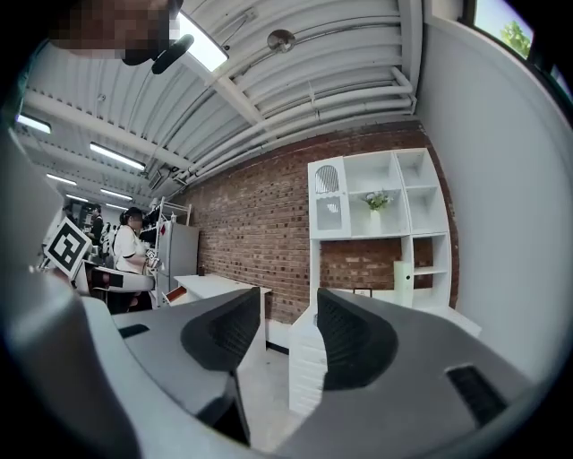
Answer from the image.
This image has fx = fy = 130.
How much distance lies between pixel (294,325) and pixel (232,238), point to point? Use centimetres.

Roughly 155.1 centimetres

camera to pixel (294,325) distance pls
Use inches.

Roughly 25.2 inches

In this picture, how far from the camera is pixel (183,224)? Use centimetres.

Roughly 279.8 centimetres

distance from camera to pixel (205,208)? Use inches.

Roughly 95.0 inches

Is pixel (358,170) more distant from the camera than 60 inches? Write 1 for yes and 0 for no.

0

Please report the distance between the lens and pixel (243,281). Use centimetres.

Roughly 166.9 centimetres

